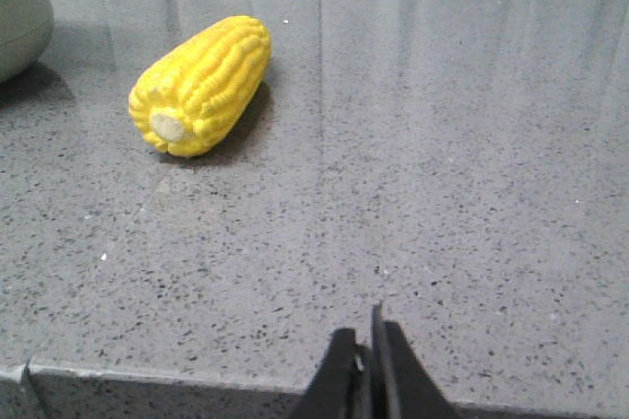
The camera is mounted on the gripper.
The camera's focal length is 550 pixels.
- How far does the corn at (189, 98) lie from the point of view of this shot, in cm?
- 27.5 cm.
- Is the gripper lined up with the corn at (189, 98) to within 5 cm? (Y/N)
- N.
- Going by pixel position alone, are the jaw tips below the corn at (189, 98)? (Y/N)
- Y.
